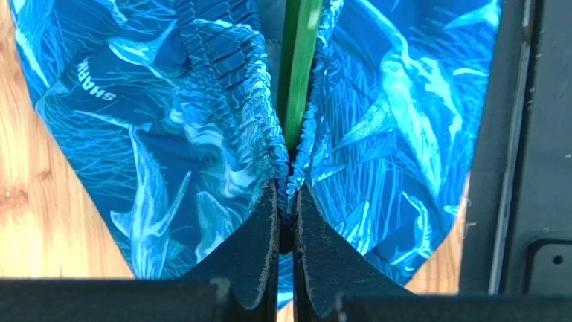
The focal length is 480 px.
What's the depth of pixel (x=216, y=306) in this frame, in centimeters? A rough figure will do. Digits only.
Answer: 4
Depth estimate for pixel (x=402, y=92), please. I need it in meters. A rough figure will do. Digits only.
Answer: 0.26
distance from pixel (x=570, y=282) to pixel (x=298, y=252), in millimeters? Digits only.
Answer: 277
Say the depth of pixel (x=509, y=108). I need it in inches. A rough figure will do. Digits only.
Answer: 11
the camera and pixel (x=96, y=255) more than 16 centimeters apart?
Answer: Yes.
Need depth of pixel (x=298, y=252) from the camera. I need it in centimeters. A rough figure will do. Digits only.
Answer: 9
